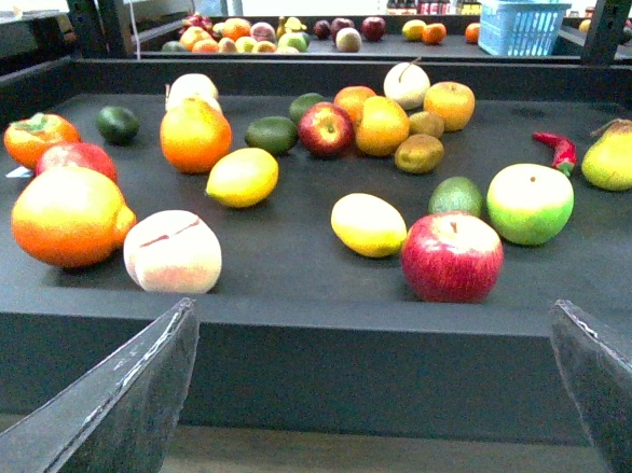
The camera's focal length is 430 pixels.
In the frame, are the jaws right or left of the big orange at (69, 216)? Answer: Right.
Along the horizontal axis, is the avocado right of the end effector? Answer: Yes.
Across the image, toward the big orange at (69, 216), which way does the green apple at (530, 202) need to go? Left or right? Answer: Left.
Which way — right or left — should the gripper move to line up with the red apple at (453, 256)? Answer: Right.
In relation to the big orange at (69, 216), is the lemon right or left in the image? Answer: Right.
